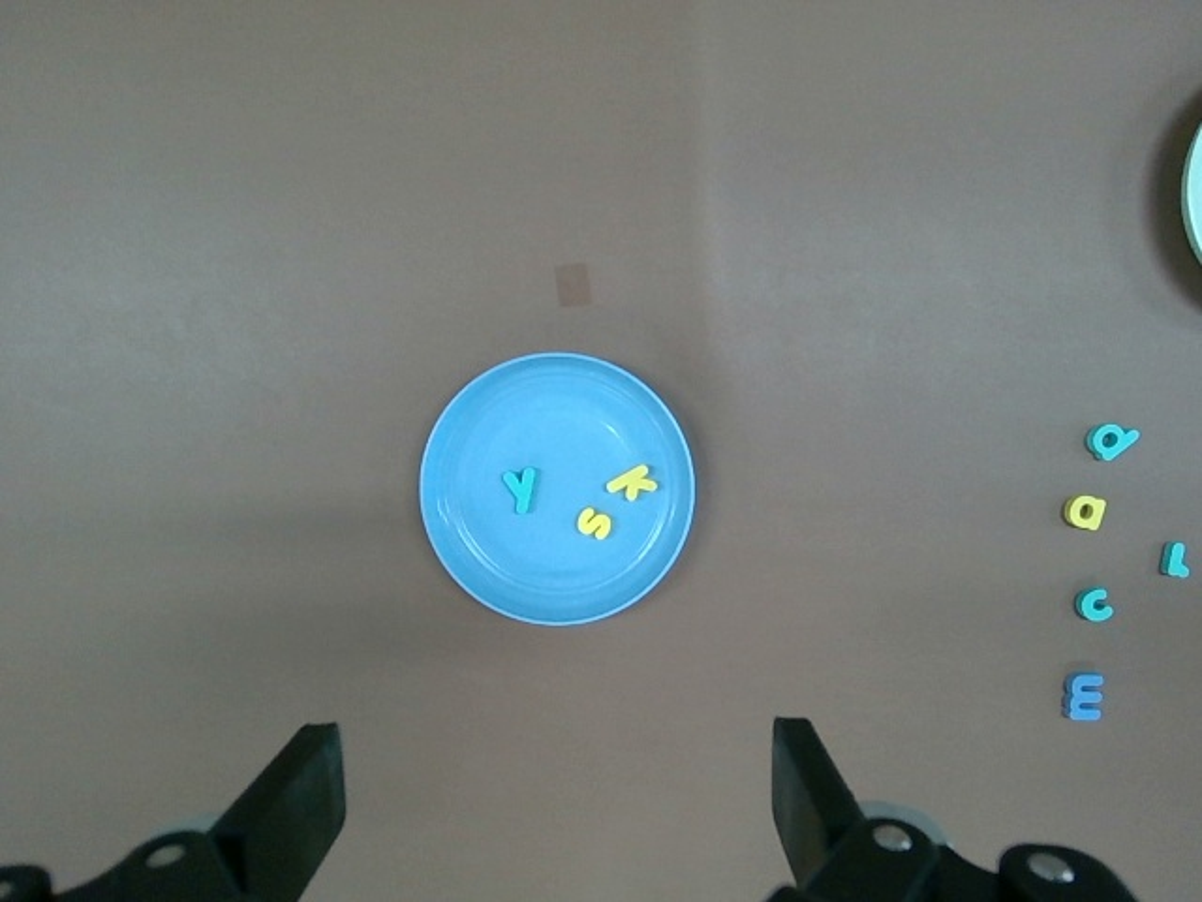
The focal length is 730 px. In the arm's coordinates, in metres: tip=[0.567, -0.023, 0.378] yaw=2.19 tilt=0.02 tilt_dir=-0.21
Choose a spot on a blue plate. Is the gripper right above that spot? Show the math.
Blue plate: at (556, 404)
Where the gripper would land: (602, 490)
Error right in the image ≈ -0.032 m
Error up in the image ≈ 0.064 m
Image right, in the arm's axes = (cos(yaw), sin(yaw)) = (cos(2.19), sin(2.19)) = (-0.580, 0.814)
Image up, in the arm's axes = (-sin(yaw), cos(yaw)) = (-0.814, -0.580)
Move = error right × image right + error up × image up = -0.032 × (-0.580, 0.814) + 0.064 × (-0.814, -0.580) = (-0.034, -0.063) m
Target = tip + move = (0.567, -0.023) + (-0.034, -0.063) = (0.533, -0.086) m
Length of the move = √((-0.034)² + (-0.063)²) = 0.072 m
Lined up (within 0.02 m)? 0.072 ≥ 0.02, so no
